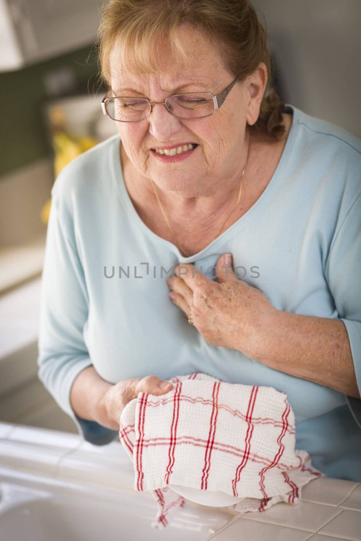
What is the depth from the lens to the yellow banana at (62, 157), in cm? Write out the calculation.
Edges: (92, 137), (42, 219)
Physical size across the view ≈ 18.2 cm
Size in the image = sqrt((92 - 42)^2 + (219 - 137)^2) = 96 px
Focal length ≈ 1420 px
Distance from the camera = focal length * physical size / size in the image = 1420 * 18.2 / 96 = 269.2 cm
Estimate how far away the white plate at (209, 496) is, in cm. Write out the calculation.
Edges: (169, 489), (242, 500)
Physical size across the view ≈ 7.7 cm
Size in the image = sqrt((242 - 169)^2 + (500 - 489)^2) = 74 px
Distance from the camera = focal length * physical size / size in the image = 1420 * 7.7 / 74 = 147.8 cm
